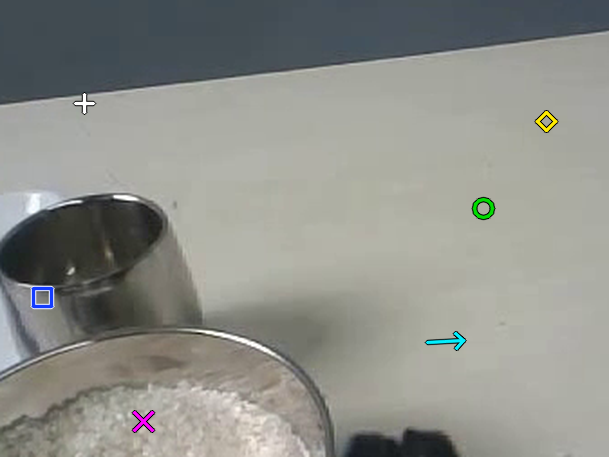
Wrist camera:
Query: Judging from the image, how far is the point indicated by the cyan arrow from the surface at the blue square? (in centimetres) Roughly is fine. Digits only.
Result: 17
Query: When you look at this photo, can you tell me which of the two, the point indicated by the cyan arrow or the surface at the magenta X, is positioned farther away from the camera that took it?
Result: point indicated by the cyan arrow
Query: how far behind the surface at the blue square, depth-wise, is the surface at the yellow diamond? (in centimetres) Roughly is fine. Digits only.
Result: 20
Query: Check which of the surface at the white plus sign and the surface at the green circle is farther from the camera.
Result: surface at the white plus sign
